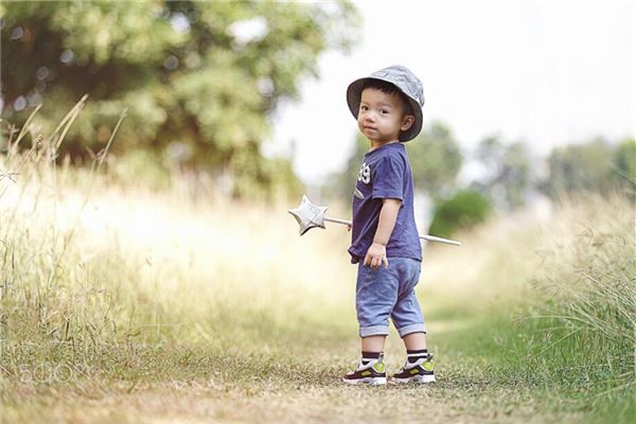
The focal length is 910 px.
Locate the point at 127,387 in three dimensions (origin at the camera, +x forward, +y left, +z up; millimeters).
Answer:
(3475, 724, -668)

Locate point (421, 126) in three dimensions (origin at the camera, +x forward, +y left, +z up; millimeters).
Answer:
(4465, -506, 418)

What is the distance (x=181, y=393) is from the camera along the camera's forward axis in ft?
11.2

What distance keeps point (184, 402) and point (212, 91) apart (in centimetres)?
1461

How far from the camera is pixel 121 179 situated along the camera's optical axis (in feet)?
43.6

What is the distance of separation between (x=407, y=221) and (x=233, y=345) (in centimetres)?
196

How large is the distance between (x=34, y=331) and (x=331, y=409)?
167 centimetres

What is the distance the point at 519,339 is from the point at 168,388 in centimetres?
270

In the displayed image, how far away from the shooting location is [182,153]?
63.5 feet

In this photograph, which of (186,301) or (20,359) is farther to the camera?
(186,301)

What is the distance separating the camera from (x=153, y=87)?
17.5 meters

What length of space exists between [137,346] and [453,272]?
11591mm

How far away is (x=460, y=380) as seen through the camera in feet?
13.9

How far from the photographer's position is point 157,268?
6488 millimetres

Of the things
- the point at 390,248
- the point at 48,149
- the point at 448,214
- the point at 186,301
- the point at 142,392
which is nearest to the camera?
the point at 142,392

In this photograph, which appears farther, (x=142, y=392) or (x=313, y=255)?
(x=313, y=255)

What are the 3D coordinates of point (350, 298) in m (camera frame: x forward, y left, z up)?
(11.94, -0.42, -1.13)

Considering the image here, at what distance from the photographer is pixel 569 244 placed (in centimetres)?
682

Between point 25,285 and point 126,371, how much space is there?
0.99m

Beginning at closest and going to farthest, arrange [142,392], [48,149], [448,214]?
[142,392]
[48,149]
[448,214]

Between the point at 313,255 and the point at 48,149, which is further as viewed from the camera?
the point at 313,255

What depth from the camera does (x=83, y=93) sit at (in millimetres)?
18281

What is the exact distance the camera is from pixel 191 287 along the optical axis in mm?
6898
